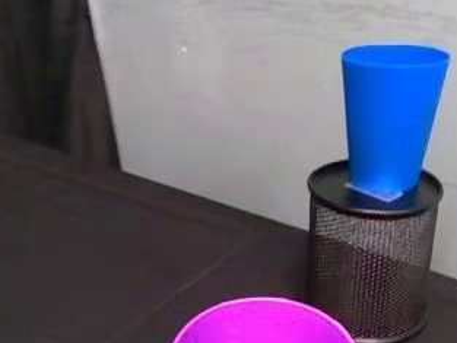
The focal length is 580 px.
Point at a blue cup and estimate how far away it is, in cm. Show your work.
Location: (392, 81)
Edges: (346, 122), (432, 122)
Size in the image = 432 - 346 = 86 px
True size: about 5.0 cm
Depth = focal length * true size / size in the image = 580 * 5.0 / 86 = 33.7 cm
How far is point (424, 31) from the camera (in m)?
0.644
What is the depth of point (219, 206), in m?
0.562
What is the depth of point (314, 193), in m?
0.356
